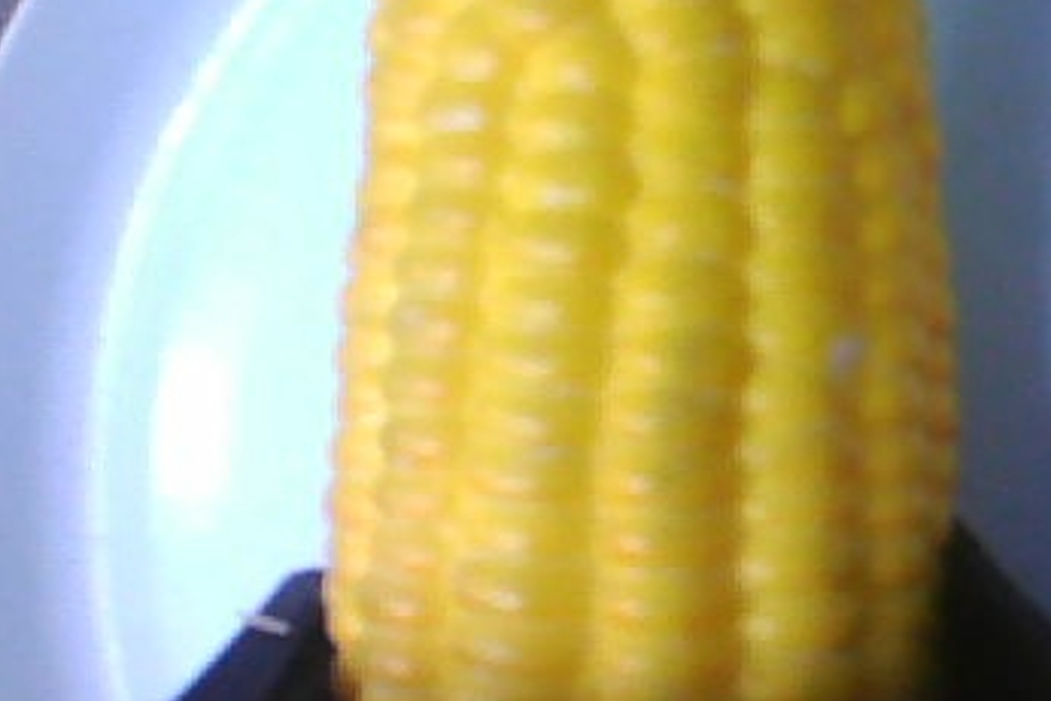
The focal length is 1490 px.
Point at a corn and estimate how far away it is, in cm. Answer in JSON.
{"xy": [651, 429], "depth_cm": 9.5}
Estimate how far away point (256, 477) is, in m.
0.179
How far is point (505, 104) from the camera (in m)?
0.102
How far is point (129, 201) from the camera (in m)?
0.188
